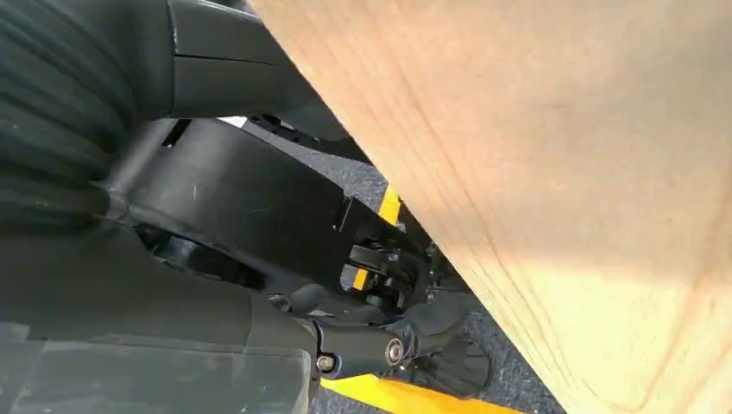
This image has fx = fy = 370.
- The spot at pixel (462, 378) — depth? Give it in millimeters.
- 610 millimetres
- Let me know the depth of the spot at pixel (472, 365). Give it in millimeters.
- 614 millimetres
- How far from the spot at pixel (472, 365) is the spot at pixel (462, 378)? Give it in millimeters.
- 27 millimetres
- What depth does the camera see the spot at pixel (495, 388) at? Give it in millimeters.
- 591 millimetres
